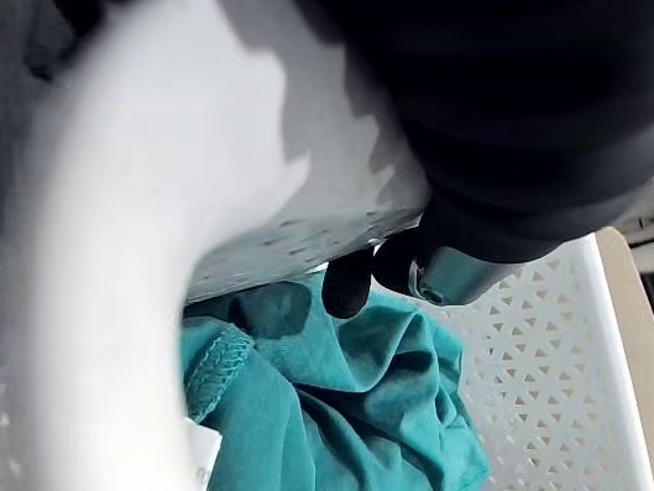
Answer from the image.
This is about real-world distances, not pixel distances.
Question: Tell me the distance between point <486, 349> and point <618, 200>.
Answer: Approximately 172 millimetres

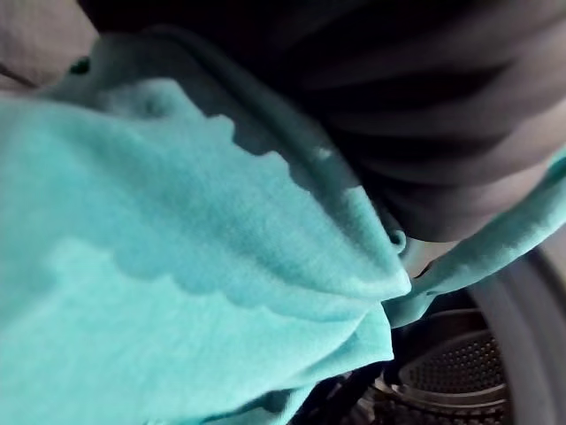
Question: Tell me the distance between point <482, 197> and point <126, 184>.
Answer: Approximately 75 millimetres

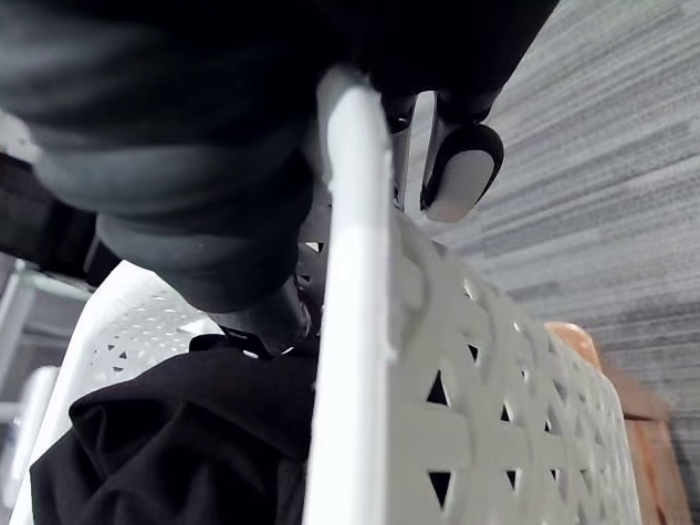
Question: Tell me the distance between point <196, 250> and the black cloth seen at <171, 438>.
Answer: Approximately 90 millimetres

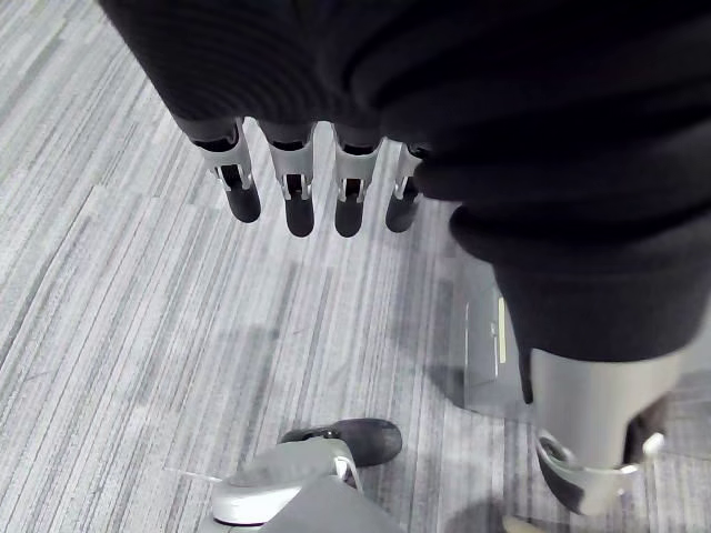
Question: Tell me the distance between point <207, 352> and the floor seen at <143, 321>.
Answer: Approximately 125 millimetres

